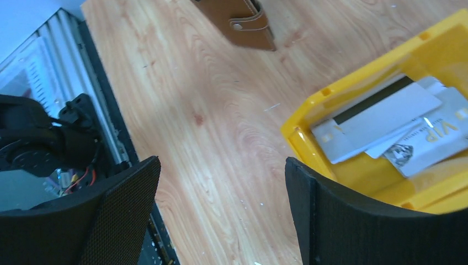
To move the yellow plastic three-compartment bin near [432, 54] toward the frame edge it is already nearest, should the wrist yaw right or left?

Left

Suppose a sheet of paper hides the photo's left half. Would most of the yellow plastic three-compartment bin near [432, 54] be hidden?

No

